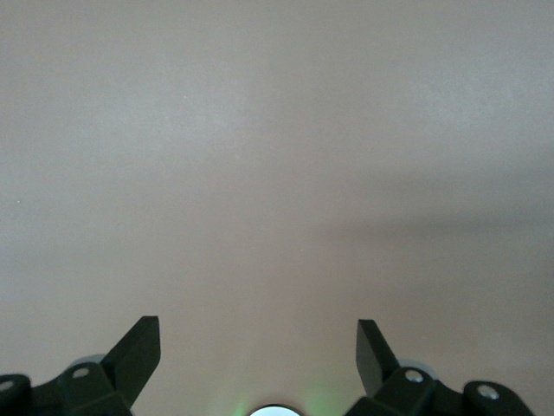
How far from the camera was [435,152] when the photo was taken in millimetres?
588

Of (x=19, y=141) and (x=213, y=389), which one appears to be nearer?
(x=19, y=141)

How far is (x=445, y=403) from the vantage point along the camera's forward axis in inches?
3.92

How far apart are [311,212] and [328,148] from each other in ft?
0.391

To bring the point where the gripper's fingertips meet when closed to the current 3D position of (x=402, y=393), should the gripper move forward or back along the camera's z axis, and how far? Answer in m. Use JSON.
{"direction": "back", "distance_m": 0.067}

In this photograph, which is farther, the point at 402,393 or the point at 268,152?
the point at 268,152

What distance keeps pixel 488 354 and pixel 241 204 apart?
1.845 ft

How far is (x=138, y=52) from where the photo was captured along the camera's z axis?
0.575 m

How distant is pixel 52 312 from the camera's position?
673mm

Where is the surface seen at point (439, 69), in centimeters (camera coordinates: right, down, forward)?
(27.0, -24.0, 56.2)

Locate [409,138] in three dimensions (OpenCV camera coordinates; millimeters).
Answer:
(226, -129, 585)

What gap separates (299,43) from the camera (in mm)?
563

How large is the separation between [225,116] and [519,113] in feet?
1.666

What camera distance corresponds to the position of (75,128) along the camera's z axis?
603mm

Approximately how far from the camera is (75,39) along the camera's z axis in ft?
1.886

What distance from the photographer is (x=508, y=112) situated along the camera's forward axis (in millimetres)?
571

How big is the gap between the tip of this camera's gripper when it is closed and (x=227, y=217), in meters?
0.471

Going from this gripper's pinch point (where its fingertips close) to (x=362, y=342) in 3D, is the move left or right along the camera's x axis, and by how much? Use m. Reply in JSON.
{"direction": "right", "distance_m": 0.045}

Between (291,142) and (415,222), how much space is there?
26.9cm

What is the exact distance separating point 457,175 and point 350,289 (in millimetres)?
284

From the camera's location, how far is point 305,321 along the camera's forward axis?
0.655 m

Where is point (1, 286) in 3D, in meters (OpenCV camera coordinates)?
(-0.557, 0.149, 0.666)

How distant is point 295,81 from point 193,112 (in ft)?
0.613

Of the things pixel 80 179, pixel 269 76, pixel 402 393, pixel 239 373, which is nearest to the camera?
pixel 402 393

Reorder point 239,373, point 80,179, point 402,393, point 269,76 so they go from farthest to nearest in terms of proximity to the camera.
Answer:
1. point 239,373
2. point 80,179
3. point 269,76
4. point 402,393

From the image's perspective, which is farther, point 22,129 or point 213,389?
point 213,389

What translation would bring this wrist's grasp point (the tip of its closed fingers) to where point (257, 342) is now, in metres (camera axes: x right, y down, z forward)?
(-0.034, 0.199, 0.503)
